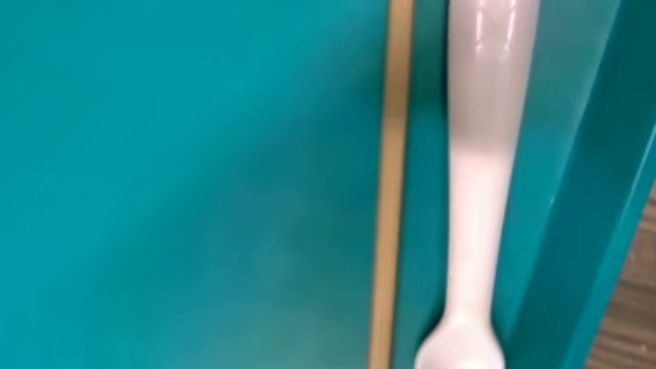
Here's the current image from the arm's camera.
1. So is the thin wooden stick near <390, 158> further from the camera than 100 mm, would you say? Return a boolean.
True
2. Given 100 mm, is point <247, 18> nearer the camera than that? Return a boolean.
False
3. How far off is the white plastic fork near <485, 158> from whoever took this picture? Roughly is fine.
155 mm
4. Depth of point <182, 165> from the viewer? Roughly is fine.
179 mm
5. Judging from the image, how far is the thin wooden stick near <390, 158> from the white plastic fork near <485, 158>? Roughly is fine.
27 mm
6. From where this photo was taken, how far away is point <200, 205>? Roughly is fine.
180 mm
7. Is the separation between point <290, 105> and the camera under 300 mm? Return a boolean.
True
